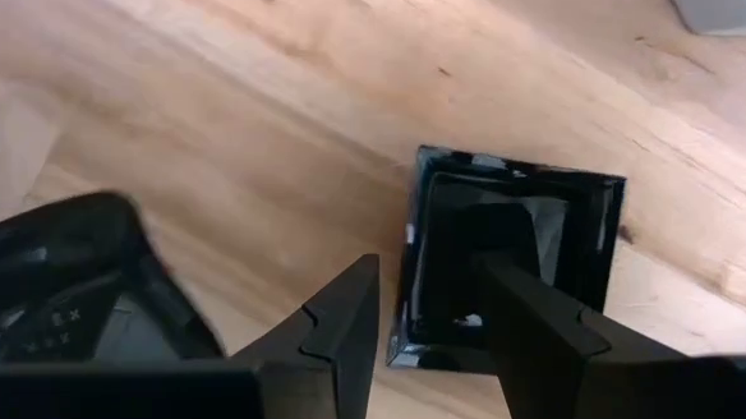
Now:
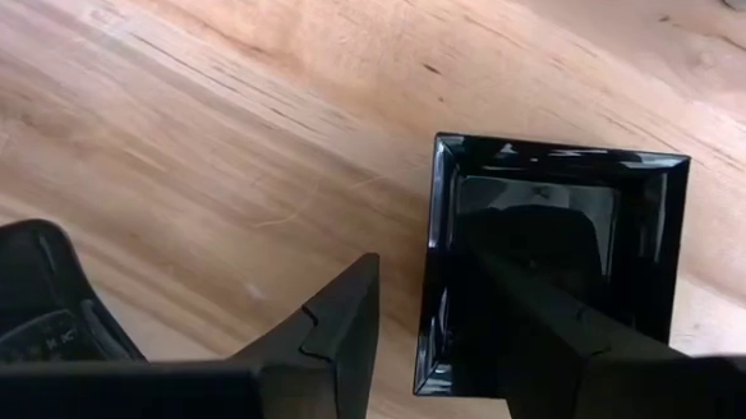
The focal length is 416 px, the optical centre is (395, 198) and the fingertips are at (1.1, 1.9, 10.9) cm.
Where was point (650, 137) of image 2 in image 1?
[624, 137]
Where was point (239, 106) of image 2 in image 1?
[277, 98]
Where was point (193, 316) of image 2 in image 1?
[217, 274]
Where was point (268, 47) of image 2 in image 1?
[305, 48]
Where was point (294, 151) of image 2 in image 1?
[324, 139]
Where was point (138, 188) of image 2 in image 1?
[183, 166]
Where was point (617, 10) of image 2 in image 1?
[601, 30]
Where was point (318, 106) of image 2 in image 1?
[345, 101]
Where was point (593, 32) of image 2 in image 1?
[580, 48]
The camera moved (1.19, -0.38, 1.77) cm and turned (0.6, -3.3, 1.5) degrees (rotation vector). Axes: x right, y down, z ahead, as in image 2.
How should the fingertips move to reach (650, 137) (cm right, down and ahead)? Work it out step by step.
In image 1: (624, 137)
Lens distortion: small
Without the rotation = (624, 137) rotated by (-0.6, 3.3, -1.5) degrees = (654, 133)
Shift in x = 654 − 650 = 4 px, too small to triangulate
Depth by eye ≈ 11.4 cm
Right of the camera = (x − centre x) × depth / focal length = (650 − 395) × 11.4 / 416 = 7.0 cm
Down from the camera = (y − centre y) × depth / focal length = (137 − 198) × 11.4 / 416 = -1.7 cm
Offset = (right, down, depth) − fingertips = (7.0, -1.7, 11.4) − (1.1, 1.9, 10.9) = (5.9, -3.6, 0.5) cm
Would the fingertips close on that exact spot? no
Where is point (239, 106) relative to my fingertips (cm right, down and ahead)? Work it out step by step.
In image 1: (277, 98)
Lens distortion: small
Without the rotation = (277, 98) rotated by (-0.6, 3.3, -1.5) degrees = (300, 107)
Shift in x = 300 − 239 = 61 px
Pixels from centre = 300 − 395 = -95 px
Depth = (focal length × move right − pixels from centre × move ahead) / shift = (416 × 1.19 − (-95) × 1.77) / 61 = (495.04 − (-168.15)) / 61 = 663.19 / 61 = 10.9 cm
Right of the camera = (x − centre x) × depth / focal length = (239 − 395) × 10.9 / 416 = -4.1 cm
Down from the camera = (y − centre y) × depth / focal length = (106 − 198) × 10.9 / 416 = -2.4 cm
Offset = (right, down, depth) − fingertips = (-4.1, -2.4, 10.9) − (1.1, 1.9, 10.9) = (-5.2, -4.3, 0.0) cm
Would the fingertips close on that exact spot? no
